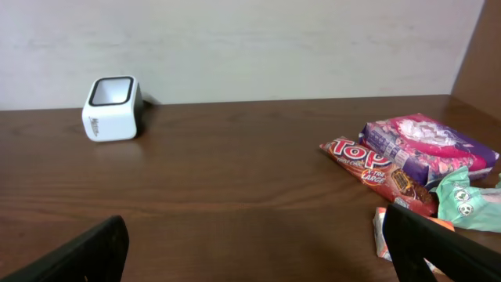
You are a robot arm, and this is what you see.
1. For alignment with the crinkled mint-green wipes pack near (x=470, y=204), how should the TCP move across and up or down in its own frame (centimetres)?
Right: 23.9 cm, down: 10.5 cm.
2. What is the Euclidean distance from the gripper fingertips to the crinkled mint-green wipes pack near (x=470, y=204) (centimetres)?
30.0 cm.
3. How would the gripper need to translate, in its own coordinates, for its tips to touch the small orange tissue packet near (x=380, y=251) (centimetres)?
Right: 13.4 cm, down: 13.9 cm, forward: 11.5 cm.
